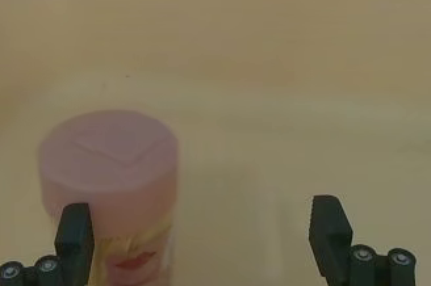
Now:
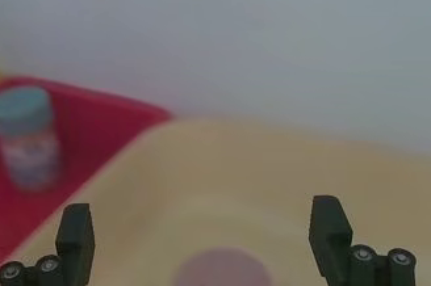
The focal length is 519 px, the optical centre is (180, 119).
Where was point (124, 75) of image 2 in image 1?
out of view
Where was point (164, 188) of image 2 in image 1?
[17, 76]
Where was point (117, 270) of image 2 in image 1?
out of view
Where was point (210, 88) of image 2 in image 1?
out of view
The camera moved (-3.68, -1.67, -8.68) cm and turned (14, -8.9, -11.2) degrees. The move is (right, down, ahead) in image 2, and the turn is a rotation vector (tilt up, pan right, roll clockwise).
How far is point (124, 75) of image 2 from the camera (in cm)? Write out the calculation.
In image 1: out of view, so can't triangulate
Estimated depth ≈ 43.8 cm
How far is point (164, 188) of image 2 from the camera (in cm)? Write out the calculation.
In image 1: (17, 76)
Lens distortion: small
With the camera's turn undone = (17, 76) rotated by (-14, 8.9, 11.2) degrees = (100, 180)
Disparity in x = 100 − 164 = -64 px
Pixels from centre = 100 − 180 = -80 px
Depth = (focal length × move right − pixels from centre × move ahead) ÷ disparity = (519 × (-3.68) − (-80) × (-8.68)) ÷ (-64) = (-1909.92 − 694.4) ÷ (-64) = -2604.32 ÷ (-64) = 40.7 cm
